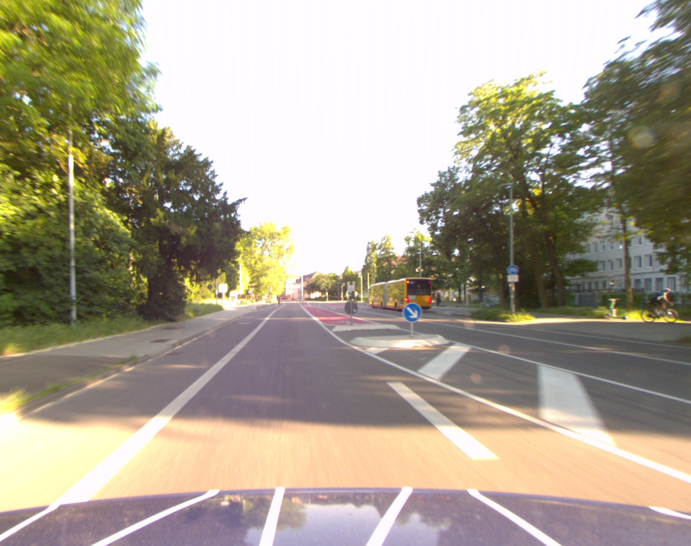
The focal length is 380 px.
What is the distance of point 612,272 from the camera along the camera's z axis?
2589 inches

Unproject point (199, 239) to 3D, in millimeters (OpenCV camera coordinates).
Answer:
(-7579, -1736, 18389)

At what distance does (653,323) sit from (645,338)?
24.7 feet

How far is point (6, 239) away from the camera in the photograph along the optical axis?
1112 centimetres

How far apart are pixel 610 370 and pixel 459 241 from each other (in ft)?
77.5

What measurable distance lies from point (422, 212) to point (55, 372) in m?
30.6

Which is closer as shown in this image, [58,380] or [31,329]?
[58,380]

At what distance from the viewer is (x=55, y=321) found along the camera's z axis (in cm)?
1163

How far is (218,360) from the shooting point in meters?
9.78

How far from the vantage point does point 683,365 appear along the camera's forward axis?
9.95m

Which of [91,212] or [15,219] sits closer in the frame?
[15,219]

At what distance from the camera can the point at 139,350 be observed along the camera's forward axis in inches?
417

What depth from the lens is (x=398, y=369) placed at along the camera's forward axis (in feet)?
27.9

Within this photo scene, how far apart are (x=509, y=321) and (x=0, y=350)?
2478 cm

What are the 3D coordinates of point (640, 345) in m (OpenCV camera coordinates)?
(9.22, 2.41, 13.80)

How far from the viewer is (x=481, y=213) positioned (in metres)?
32.9

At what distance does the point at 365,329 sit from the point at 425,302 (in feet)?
69.9

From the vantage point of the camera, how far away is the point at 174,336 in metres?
14.7

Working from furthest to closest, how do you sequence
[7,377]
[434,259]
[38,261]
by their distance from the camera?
[434,259]
[38,261]
[7,377]

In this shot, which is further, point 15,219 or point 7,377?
point 15,219

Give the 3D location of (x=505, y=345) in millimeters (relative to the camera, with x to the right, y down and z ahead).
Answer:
(4818, 2312, 12692)

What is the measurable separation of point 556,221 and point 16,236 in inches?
1524

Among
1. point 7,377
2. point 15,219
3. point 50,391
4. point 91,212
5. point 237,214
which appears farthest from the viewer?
point 237,214
